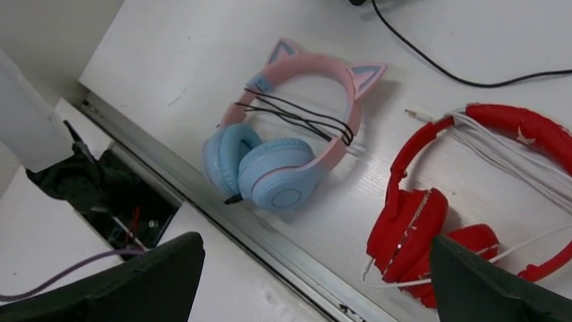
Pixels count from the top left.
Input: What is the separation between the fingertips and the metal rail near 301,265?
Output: Around 12.0 inches
